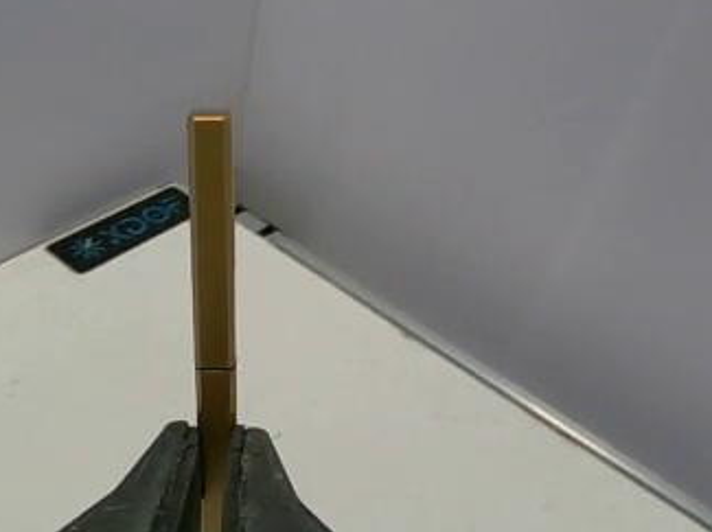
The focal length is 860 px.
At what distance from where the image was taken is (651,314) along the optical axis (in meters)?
0.482

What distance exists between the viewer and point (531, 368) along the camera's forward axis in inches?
21.20

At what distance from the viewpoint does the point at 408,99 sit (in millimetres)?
522

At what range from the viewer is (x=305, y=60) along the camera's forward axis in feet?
1.817

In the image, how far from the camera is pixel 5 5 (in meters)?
0.409

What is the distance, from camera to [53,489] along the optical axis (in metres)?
0.377

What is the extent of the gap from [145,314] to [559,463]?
23.9cm

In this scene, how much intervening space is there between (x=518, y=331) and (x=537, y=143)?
0.384ft

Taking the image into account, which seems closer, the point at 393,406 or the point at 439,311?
the point at 393,406

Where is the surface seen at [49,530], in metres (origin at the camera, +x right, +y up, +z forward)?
(-0.135, -0.117, 0.359)

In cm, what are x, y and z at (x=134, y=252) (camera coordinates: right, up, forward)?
(-13.5, 0.8, 51.8)

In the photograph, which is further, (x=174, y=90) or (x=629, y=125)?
(x=174, y=90)

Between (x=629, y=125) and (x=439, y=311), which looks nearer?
(x=629, y=125)

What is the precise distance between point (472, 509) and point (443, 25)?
0.850ft

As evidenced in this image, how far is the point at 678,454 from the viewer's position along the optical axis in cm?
50.2

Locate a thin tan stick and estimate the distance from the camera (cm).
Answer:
(211,255), 12.9 cm

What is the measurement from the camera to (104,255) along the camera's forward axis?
510mm

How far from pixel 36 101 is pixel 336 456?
0.806 feet
